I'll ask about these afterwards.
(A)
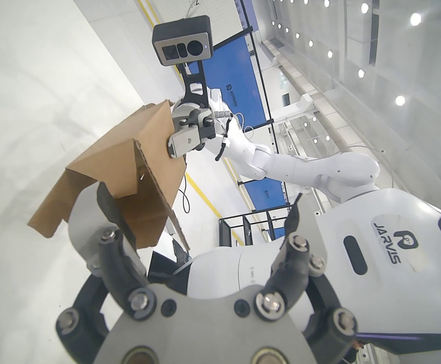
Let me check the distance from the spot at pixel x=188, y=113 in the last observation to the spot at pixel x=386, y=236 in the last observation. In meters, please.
Approximately 0.368 m.
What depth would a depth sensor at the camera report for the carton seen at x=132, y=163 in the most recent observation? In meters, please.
Approximately 0.117 m.
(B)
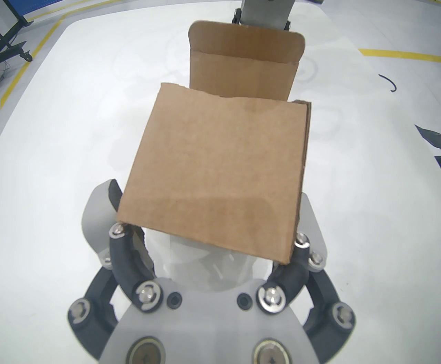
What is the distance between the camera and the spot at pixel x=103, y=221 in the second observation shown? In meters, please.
Approximately 0.081 m.
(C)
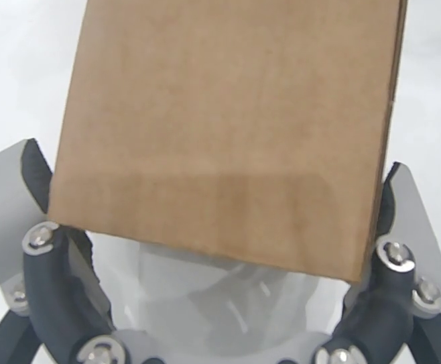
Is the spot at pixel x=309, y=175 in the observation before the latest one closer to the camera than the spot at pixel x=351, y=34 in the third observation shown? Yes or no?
No.
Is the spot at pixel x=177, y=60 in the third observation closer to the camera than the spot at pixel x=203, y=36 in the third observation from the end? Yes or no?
Yes.
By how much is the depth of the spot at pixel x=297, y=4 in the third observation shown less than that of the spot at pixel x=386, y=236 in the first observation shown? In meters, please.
0.203 m.
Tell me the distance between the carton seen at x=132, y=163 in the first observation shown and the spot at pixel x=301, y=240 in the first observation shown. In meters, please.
Approximately 0.114 m.
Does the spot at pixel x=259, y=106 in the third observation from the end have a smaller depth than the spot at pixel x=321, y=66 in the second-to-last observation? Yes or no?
No.
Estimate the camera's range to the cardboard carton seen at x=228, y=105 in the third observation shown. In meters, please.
Approximately 0.082 m.
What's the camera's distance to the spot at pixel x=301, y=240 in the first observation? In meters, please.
Approximately 0.083 m.
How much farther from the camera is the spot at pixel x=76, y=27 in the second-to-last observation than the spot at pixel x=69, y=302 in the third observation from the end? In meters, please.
0.106 m.
